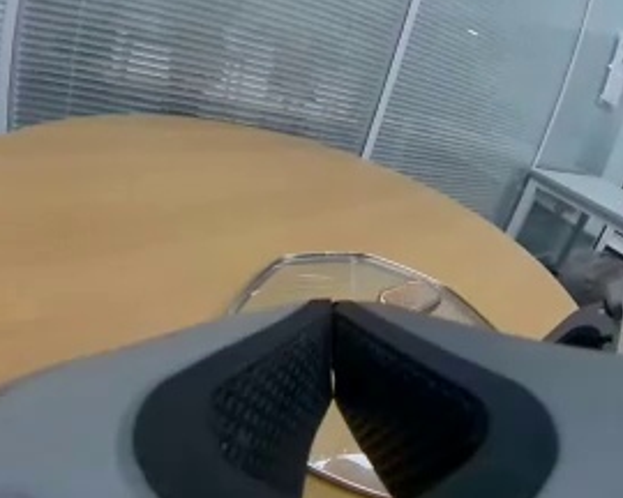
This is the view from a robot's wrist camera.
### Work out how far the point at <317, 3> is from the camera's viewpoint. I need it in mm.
It's 822 mm away.

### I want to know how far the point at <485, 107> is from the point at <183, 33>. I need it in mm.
About 1221 mm apart.

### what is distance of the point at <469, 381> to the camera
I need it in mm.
73 mm from the camera.

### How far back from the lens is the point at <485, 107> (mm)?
Estimated at 1283 mm.

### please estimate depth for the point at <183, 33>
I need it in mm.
The camera is 762 mm from the point at <183, 33>.

